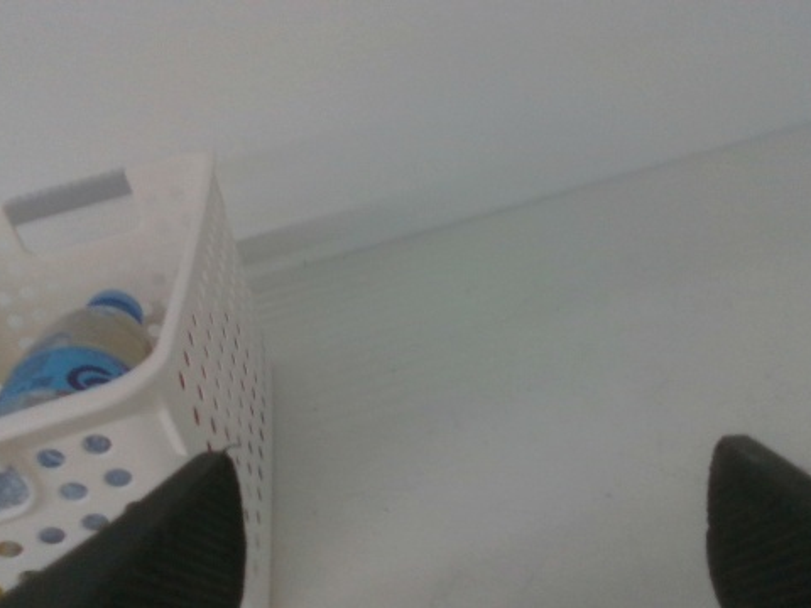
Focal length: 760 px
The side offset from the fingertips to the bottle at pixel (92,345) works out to 17.2 centimeters to the left.
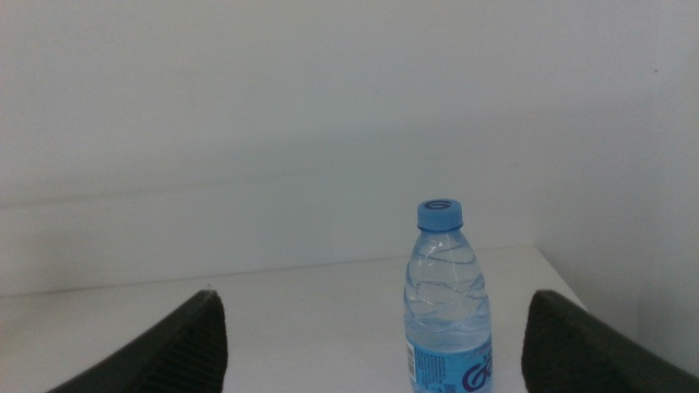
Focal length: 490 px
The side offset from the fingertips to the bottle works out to 6.2 centimeters to the right.
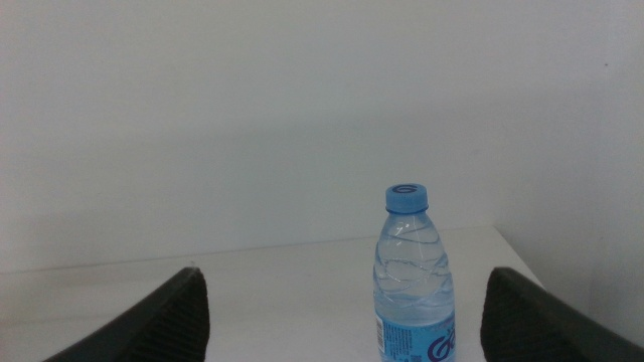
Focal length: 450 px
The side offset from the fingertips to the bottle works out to 6.5 centimeters to the right.
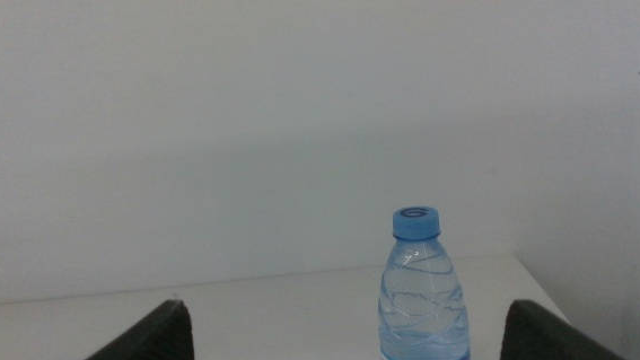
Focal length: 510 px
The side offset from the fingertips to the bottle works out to 6.5 centimeters to the right.
